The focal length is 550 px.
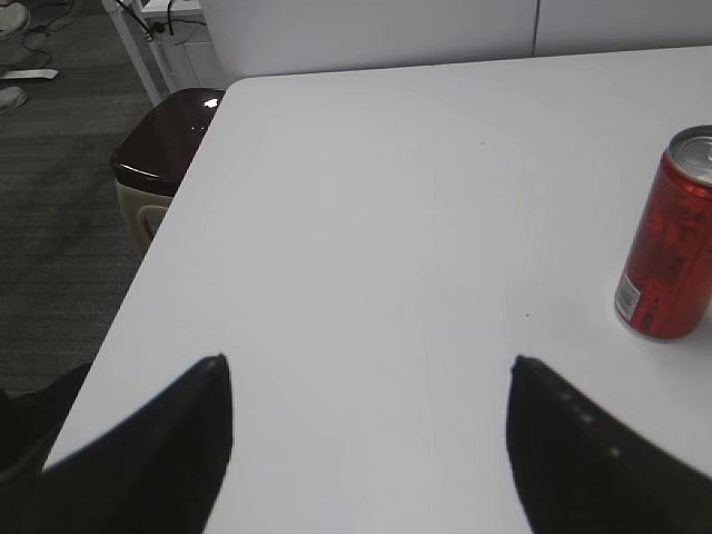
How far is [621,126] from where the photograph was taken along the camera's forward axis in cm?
53.6

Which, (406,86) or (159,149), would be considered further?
(159,149)

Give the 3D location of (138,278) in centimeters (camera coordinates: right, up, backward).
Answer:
(-18.6, -2.6, -47.1)

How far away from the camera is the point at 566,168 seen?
1.654ft

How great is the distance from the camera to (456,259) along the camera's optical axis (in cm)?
44.4

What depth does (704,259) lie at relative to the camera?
317 millimetres

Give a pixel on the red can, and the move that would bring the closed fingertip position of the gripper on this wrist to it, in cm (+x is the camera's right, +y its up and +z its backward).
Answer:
[668,250], offset (18.0, 3.4, -20.3)

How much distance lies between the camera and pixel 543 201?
1.570 feet

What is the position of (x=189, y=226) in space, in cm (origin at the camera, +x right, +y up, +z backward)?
(-15.4, 2.1, -50.8)

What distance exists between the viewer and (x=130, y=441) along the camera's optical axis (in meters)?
0.083

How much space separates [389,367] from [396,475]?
2.91 inches

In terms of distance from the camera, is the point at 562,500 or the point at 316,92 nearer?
the point at 562,500

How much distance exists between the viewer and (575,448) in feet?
0.282

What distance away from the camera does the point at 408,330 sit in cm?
40.2

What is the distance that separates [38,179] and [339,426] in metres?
1.642

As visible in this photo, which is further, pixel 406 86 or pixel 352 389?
pixel 406 86

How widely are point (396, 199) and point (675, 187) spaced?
24.4cm

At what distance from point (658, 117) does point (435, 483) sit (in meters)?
0.422
